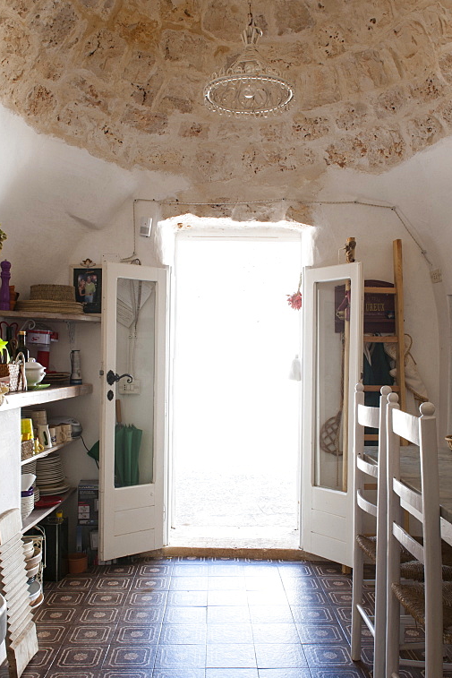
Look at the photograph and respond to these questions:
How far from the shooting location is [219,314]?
25.0ft

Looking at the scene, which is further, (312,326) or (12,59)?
(312,326)

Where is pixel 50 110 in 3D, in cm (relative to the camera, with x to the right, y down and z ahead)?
(-99, -128, 345)

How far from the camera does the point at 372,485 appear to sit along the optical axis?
13.3 feet

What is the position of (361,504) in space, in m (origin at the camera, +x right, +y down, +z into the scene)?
(0.58, 0.71, 2.56)

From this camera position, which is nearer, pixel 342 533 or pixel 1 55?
pixel 1 55

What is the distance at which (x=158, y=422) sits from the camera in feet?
13.4

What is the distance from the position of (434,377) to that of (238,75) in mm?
2484

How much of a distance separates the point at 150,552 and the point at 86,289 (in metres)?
1.84

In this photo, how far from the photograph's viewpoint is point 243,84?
2.93 m

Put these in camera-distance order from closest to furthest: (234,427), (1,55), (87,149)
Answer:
(1,55) → (87,149) → (234,427)

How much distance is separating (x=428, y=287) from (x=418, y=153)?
900 mm

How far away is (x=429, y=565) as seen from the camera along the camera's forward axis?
5.48ft

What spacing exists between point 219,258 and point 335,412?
379 cm

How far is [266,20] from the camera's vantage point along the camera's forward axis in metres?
3.43

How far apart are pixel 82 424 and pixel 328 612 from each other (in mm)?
2019

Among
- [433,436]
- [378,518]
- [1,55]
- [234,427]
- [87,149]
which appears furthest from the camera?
[234,427]

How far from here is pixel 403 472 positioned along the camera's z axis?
2.12 m

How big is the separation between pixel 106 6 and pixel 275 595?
10.8 feet

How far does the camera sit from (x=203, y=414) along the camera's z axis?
762cm

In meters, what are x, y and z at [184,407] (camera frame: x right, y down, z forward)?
(-0.53, 0.88, 7.64)

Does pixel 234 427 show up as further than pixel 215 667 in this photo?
Yes

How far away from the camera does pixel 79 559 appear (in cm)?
374
